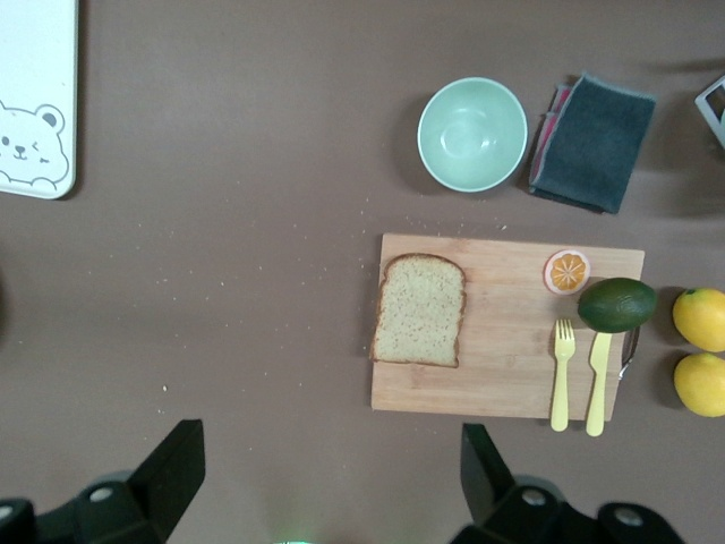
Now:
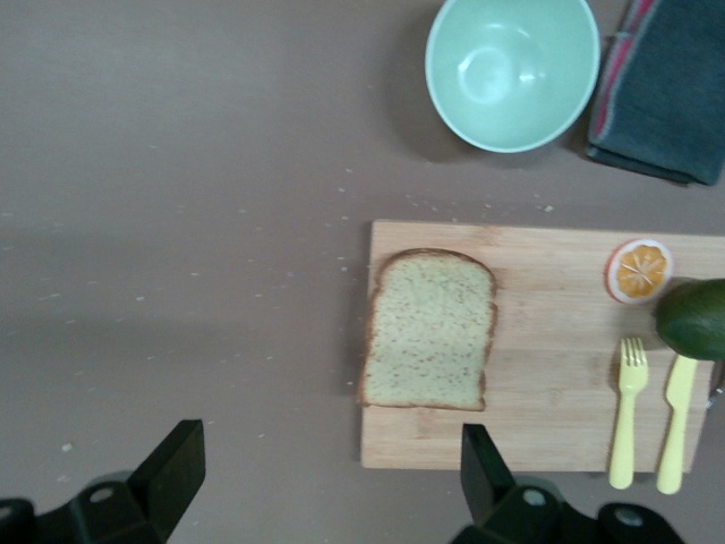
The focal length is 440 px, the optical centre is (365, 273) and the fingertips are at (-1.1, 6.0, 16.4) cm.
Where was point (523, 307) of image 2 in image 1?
[486, 295]
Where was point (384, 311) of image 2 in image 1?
[389, 295]
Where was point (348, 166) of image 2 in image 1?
[367, 196]
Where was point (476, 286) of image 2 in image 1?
[451, 279]
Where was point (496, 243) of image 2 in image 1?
[467, 250]
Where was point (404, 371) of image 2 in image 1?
[402, 337]
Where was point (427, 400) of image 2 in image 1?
[418, 358]
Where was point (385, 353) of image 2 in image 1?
[389, 324]
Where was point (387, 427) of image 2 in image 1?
[390, 379]
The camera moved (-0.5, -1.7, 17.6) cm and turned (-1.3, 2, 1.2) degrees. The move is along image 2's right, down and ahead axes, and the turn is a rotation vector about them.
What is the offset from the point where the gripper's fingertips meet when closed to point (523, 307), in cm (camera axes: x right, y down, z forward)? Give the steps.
Same point in image 1: (486, 295)
Lens distortion: small
With the camera's turn undone = (486, 295) rotated by (1.3, -2, -1.2) degrees = (470, 282)
Shift in x = 470 - 523 = -53 px
Pixels from centre = 470 - 365 = 105 px
Depth = (focal length * move right - pixels from centre * move ahead) / shift = (440 * (-0.5) - 105 * 17.6) / (-53) = (-220 - 1848) / (-53) = -2068 / (-53) = 39.0 cm
Right of the camera ≈ 14.2 cm
Down from the camera ≈ 3.0 cm
From the fingertips = (right, down, depth) - fingertips = (14.2, 3.0, 39.0) - (-1.1, 6.0, 16.4) = (15.3, -3.0, 22.6) cm
Would closing now pinch that exact spot? no
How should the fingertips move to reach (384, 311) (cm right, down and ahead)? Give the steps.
Same point in image 1: (389, 295)
Lens distortion: small
With the camera's turn undone = (389, 295) rotated by (1.3, -2, -1.2) degrees = (374, 285)
Shift in y = 285 - 311 = -26 px
Pixels from centre = 285 - 273 = 12 px
Depth = (focal length * move down - pixels from centre * move ahead) / shift = (440 * (-1.7) - 12 * 17.6) / (-26) = (-748 - 211.2) / (-26) = -959.2 / (-26) = 36.9 cm
Right of the camera = (x - centre x) * depth / focal length = (384 - 365) * 36.9 / 440 = 1.6 cm
Down from the camera = (y - centre y) * depth / focal length = (311 - 273) * 36.9 / 440 = 3.2 cm
From the fingertips = (right, down, depth) - fingertips = (1.6, 3.2, 36.9) - (-1.1, 6.0, 16.4) = (2.7, -2.8, 20.5) cm
Would closing now pinch that exact spot? no
